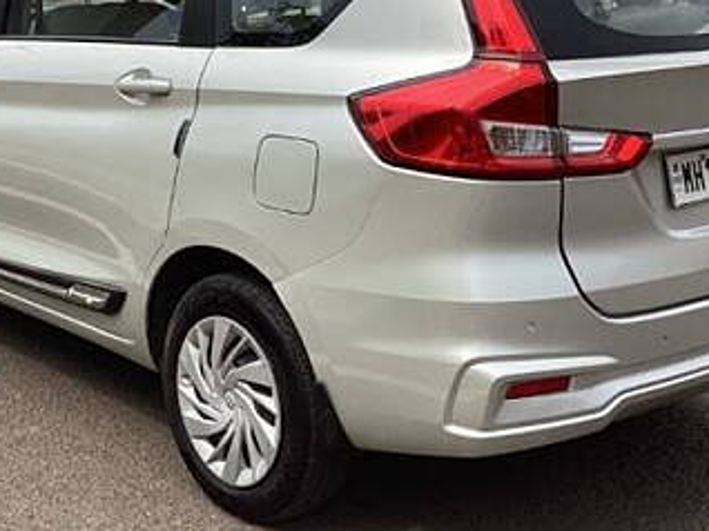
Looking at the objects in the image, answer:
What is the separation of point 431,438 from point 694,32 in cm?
125

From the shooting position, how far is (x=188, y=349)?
385cm

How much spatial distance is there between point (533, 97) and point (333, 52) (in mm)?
560

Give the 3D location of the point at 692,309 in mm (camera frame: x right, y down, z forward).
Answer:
(845, 108, 3484)

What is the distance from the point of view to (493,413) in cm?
320

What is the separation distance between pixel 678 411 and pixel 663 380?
132 cm

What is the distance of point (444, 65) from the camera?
3209 millimetres

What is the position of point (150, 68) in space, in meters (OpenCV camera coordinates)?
(-0.58, -0.56, 3.90)

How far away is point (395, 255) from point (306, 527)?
0.92m

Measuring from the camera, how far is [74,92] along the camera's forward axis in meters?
4.17

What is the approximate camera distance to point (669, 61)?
3.39 meters

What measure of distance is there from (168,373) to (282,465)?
524mm

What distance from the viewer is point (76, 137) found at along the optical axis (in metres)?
4.15

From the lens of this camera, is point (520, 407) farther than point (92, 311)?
No

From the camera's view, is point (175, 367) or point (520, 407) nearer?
point (520, 407)

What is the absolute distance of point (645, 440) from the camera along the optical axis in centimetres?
443

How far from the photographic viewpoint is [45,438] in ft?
14.3

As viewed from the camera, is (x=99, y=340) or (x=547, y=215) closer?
(x=547, y=215)

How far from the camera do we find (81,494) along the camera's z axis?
3952 mm

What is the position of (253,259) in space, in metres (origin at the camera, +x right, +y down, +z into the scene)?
(-0.26, -0.01, 3.54)

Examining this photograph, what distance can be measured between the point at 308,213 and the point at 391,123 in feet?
1.07
